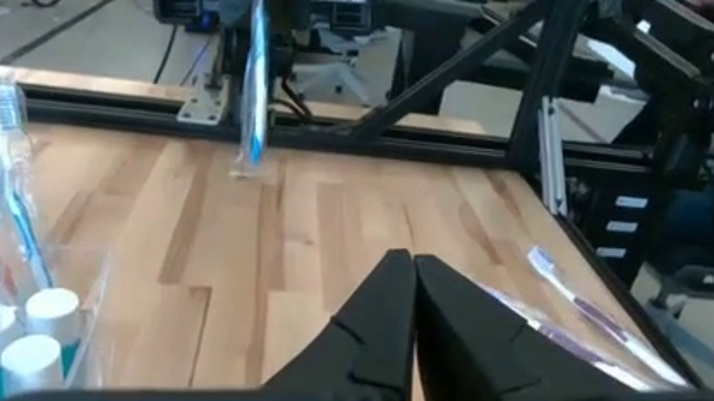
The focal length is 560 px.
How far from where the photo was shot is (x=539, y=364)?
64 millimetres

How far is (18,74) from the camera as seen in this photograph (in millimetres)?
759

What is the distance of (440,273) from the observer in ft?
0.316

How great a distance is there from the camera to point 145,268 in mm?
451

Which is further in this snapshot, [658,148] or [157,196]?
[658,148]

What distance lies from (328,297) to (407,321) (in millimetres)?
386

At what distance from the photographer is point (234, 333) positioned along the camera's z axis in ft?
1.325

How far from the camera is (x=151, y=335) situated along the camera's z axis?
0.390 m

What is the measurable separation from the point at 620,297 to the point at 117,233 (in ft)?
1.509

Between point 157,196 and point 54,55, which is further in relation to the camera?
point 54,55

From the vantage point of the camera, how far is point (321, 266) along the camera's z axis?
0.490m

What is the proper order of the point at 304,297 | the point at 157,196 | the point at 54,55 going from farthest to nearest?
the point at 54,55 > the point at 157,196 > the point at 304,297

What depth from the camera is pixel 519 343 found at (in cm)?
6.9

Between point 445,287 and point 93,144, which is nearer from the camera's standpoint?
point 445,287

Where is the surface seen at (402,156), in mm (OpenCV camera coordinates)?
(59, -57, 718)

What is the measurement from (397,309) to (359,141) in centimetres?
63.3

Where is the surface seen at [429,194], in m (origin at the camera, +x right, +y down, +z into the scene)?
(0.084, -0.007, 0.644)

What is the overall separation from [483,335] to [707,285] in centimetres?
152.0

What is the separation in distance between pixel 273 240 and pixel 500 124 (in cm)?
53.7

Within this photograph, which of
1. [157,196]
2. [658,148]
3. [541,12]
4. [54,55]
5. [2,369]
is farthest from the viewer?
[54,55]

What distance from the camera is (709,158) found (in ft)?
2.598

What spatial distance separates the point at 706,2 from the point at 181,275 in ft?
5.262

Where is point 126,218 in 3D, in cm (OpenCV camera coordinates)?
(-21.0, 1.6, 50.7)
